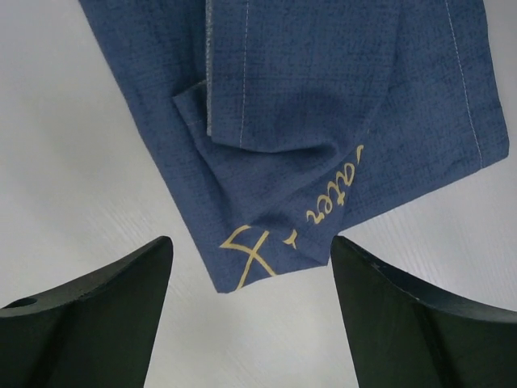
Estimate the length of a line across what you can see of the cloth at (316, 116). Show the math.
Real size ≈ 23.5 cm
Edge pixels: (148, 147), (495, 84)
Apparent size = √((495 − 148)² + (147 − 84)²) = 353 px
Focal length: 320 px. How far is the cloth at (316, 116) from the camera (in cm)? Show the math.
Depth = focal length × real size / apparent size = 320 × 23.5 / 353 = 21.3 cm
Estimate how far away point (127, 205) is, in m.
0.241
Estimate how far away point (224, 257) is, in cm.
24.9
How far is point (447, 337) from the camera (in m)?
0.059
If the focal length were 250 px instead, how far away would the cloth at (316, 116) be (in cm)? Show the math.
Depth = focal length × real size / apparent size = 250 × 23.5 / 353 = 16.6 cm
